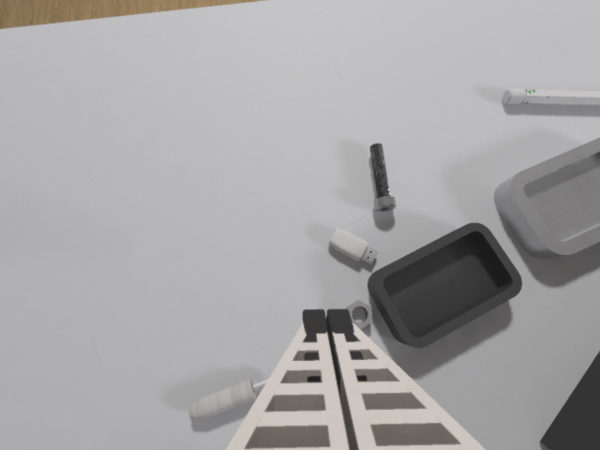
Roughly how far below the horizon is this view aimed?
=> 75°
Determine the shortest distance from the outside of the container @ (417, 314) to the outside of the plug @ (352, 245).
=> 0.5cm
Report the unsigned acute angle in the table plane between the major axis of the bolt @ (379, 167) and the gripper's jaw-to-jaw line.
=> 87°
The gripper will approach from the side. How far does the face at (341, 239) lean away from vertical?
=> 87°
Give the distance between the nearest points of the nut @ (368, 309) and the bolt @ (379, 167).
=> 5.2cm
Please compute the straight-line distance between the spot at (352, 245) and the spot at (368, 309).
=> 3.6cm
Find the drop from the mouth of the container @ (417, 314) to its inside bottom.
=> 1.1cm
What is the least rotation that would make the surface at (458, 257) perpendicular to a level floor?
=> 90°
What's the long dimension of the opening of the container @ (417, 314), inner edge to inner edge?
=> 6.2cm
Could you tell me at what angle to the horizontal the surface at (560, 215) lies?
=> 0°
